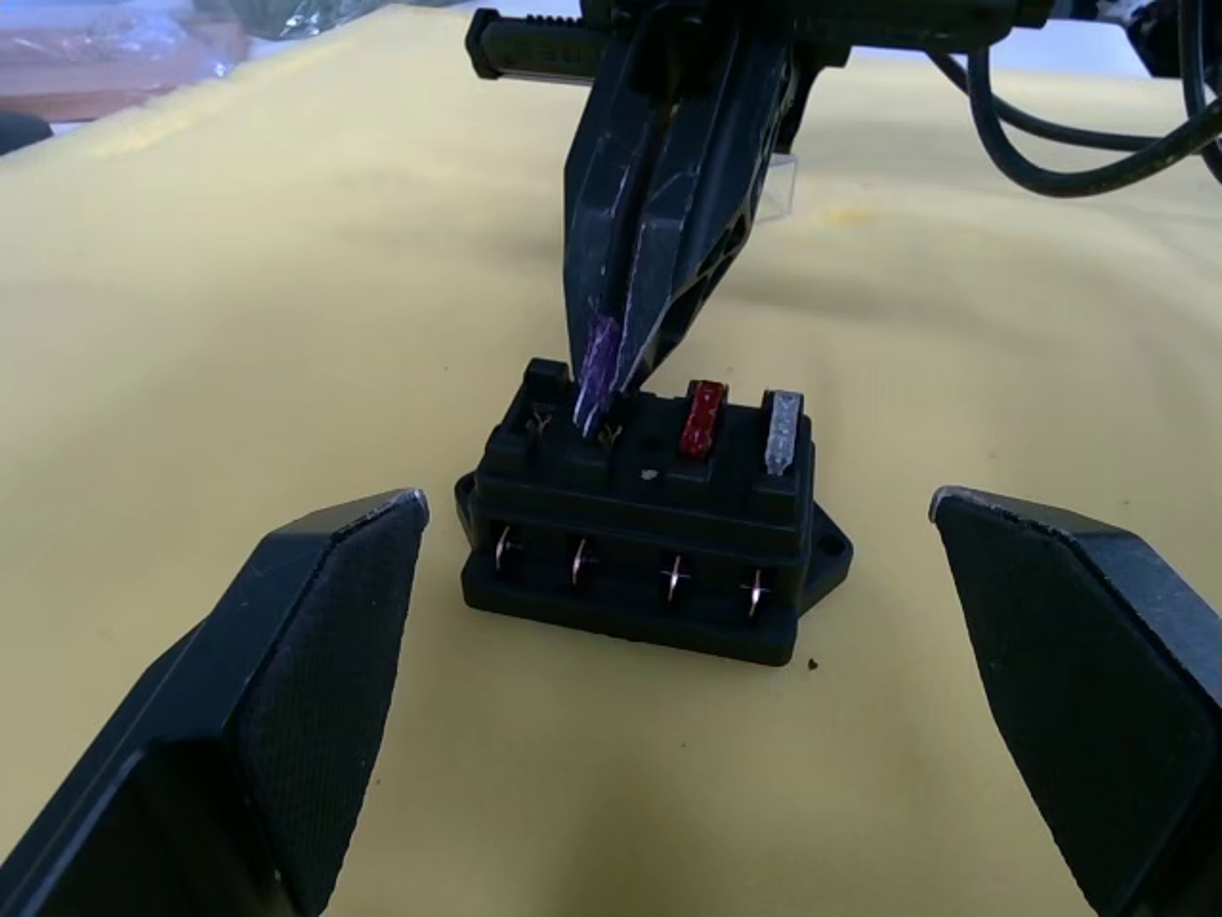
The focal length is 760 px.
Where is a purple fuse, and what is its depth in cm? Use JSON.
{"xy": [598, 365], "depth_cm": 13.0}
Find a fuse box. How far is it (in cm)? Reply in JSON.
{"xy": [650, 522], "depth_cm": 13.5}
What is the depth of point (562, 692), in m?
0.137
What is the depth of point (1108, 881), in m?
0.067
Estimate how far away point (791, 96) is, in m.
0.139
